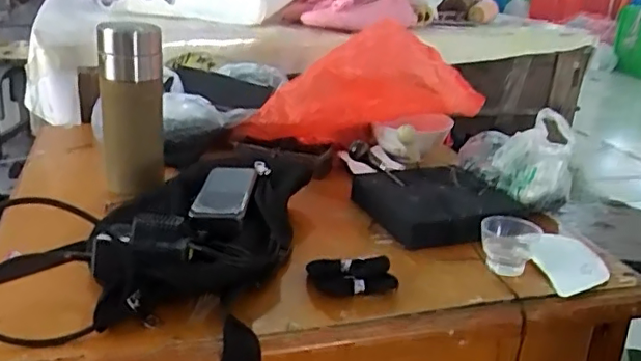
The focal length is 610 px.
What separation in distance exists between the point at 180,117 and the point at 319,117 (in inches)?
7.79

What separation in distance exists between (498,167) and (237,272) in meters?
0.36

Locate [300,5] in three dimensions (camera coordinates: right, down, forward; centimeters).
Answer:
(-3.7, -32.2, 112.5)

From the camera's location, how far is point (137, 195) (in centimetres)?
71.3

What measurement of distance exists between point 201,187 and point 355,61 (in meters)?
0.27

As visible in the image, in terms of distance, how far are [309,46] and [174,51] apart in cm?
22.5

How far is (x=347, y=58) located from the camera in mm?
765

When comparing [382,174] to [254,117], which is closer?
[382,174]

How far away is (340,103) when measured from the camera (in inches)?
33.21

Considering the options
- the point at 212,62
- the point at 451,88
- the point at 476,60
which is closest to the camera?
the point at 451,88

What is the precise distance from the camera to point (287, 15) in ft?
3.89

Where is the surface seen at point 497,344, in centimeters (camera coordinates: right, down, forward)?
(15.8, 14.6, 54.5)

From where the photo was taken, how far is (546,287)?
1.904ft

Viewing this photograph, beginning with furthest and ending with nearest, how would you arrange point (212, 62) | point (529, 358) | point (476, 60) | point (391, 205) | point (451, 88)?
point (476, 60)
point (212, 62)
point (451, 88)
point (391, 205)
point (529, 358)

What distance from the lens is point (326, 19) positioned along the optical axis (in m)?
1.09

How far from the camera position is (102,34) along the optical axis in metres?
0.67

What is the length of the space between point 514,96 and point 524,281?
2.278ft

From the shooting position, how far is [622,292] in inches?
22.94

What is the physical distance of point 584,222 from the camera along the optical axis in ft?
3.45

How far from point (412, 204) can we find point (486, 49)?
61.2 cm

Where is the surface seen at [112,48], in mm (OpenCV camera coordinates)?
(-226, -144, 664)

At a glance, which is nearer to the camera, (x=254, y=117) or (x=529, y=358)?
(x=529, y=358)

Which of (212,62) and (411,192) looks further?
(212,62)
